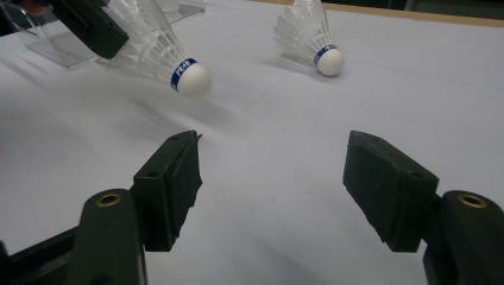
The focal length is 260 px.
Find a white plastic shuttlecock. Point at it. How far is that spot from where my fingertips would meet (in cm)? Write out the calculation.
Where the fingertips would meet: pixel (272, 157), depth ≈ 11.2 cm
White plastic shuttlecock: pixel (301, 29), depth ≈ 25.6 cm
Ahead = object depth − fingertip depth = 25.6 − 11.2 = 14.4 cm
Right of the fingertips ≈ 4.1 cm
Down from the fingertips ≈ -11.9 cm
Total distance = √(ahead² + right² + down²) = √(14.4² + 4.1² + (-11.9)²) = 19.1 cm
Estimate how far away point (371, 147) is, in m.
0.086
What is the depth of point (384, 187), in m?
0.079
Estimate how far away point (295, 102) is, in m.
0.229
